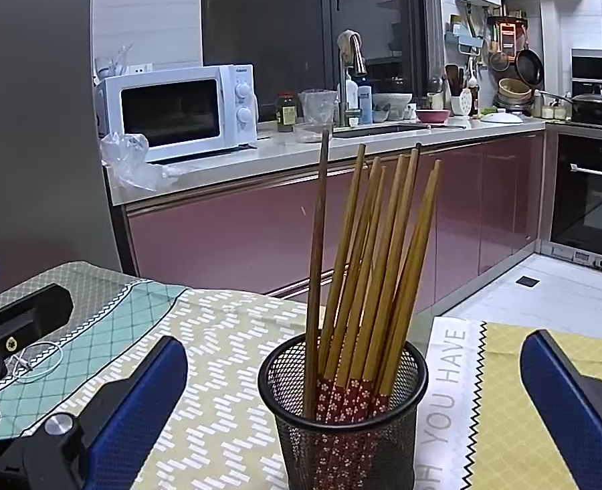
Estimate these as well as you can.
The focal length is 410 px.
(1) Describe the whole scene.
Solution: This is a kitchen seen from over a table covered with a patterned cloth, where a mesh holder full of chopsticks sits near the gripper. Behind it, a light counter with glossy dark pink cabinets runs along the wall, holding a white microwave, jars, bowls and other kitchen items. A pan and utensils hang on the far wall, and there is a black oven at the right.
(2) how far away is pixel x=402, y=330 from the camera in this shot
Solution: 22.4cm
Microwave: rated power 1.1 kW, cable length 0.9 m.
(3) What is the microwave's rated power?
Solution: 1.1 kW
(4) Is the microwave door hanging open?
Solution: No, the microwave door is closed.
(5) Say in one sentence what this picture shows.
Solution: A black mesh cup of wooden chopsticks stands on a patterned tablecloth between the gripper's blue-padded fingers, with a kitchen counter behind it.
(6) How far into the scene is the microwave at x=181, y=110, counting from the camera?
Solution: 106.3cm
